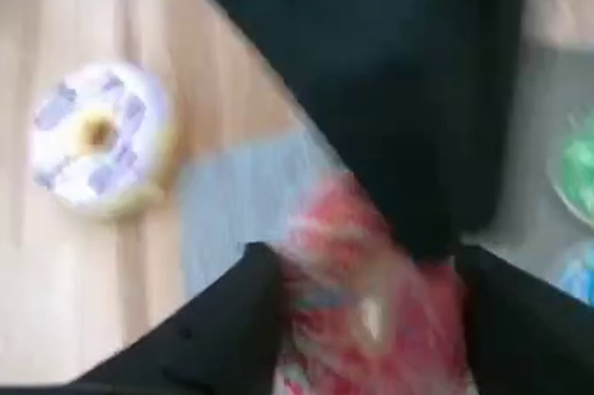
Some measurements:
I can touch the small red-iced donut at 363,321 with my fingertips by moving 0.002m left, 0.001m down and 0.016m back.
